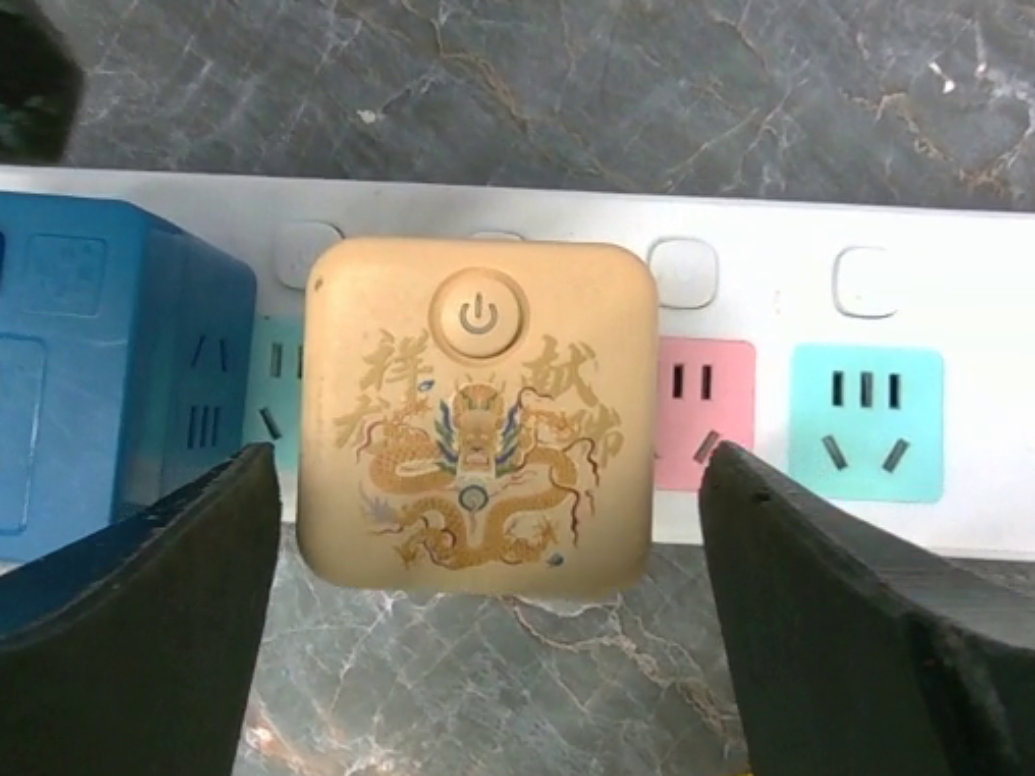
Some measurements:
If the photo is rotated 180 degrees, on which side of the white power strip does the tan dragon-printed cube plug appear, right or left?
Right
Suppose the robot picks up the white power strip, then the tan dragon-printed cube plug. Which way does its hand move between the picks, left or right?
Left
